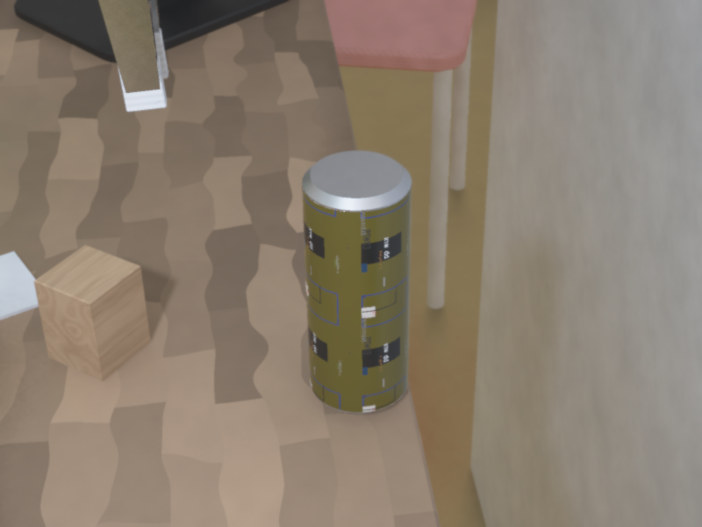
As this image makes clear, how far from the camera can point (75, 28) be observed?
103.8 cm

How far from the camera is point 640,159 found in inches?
35.23

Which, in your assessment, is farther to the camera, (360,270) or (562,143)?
(562,143)

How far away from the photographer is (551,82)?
1.13 metres

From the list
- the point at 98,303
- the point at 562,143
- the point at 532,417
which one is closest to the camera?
the point at 98,303

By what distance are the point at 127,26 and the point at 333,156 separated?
18.8 centimetres

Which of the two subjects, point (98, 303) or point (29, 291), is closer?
point (98, 303)

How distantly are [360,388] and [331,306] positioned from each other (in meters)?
0.05

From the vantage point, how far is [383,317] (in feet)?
2.02

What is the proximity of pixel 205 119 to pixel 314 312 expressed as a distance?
34.0cm

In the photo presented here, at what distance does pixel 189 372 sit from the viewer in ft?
2.24

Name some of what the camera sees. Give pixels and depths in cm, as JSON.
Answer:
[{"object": "block", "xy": [93, 312], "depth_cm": 65.0}]

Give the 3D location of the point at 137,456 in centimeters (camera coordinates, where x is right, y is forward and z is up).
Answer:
(-10.9, 62.8, -9.8)

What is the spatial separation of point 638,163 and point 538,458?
19.19 inches

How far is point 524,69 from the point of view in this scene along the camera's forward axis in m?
1.24

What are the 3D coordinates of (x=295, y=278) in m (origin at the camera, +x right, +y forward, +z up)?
(-0.034, 0.754, -0.009)

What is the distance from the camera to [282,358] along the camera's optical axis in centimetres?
69.1

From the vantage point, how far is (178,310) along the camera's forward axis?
72.9cm
